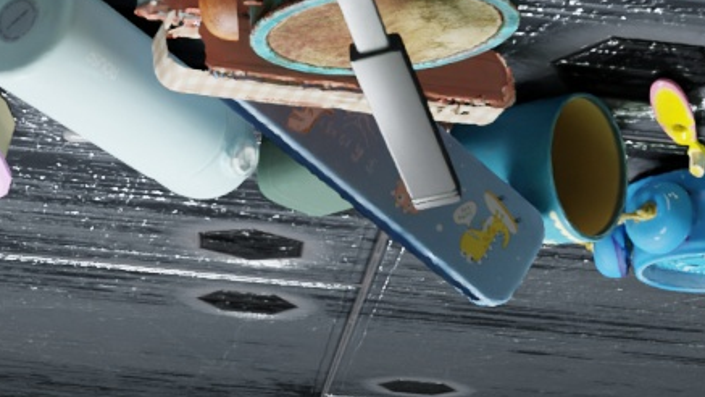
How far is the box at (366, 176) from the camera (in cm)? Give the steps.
Opposite edges: (235, 101), (498, 305)
Actual span ≈ 17.3 cm
Span in the image = √((498 − 235)² + (305 − 101)²) = 333 px
Focal length ≈ 1480 px
Distance = focal length × actual span / span in the image = 1480 × 17.3 / 333 = 76.9 cm
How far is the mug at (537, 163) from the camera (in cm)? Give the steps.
Opposite edges: (451, 135), (620, 135)
Actual span ≈ 10.0 cm
Span in the image = 620 − 451 = 169 px
Distance = focal length × actual span / span in the image = 1480 × 10.0 / 169 = 87.6 cm
